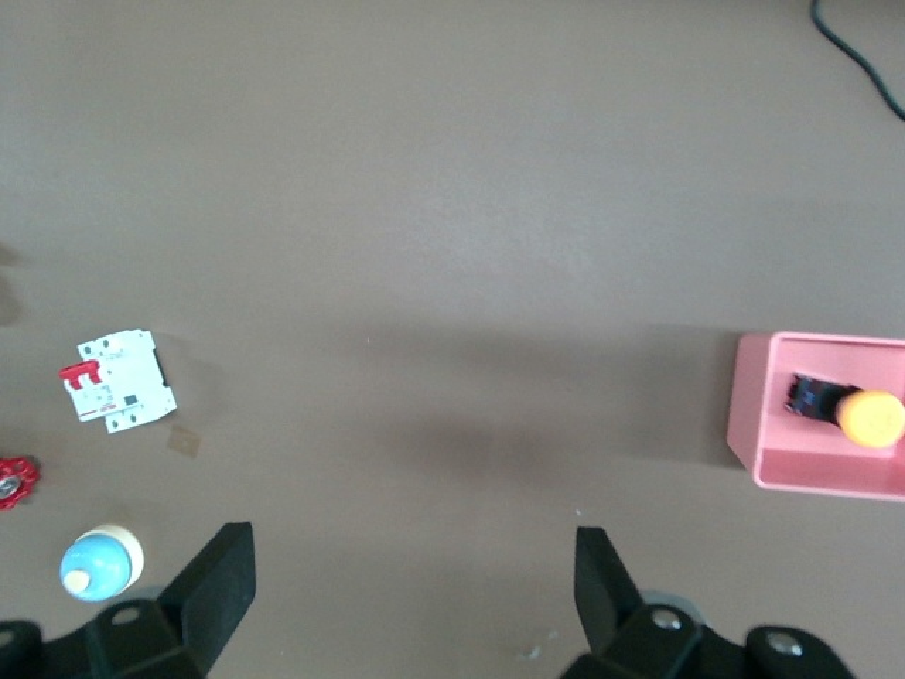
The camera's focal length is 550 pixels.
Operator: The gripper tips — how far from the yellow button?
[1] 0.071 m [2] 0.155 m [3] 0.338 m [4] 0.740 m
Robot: [3] 0.338 m
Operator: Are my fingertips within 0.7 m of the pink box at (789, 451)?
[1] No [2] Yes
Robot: [2] Yes
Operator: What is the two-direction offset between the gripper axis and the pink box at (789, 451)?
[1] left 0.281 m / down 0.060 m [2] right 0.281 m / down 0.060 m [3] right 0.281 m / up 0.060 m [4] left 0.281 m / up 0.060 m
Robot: [2] right 0.281 m / down 0.060 m
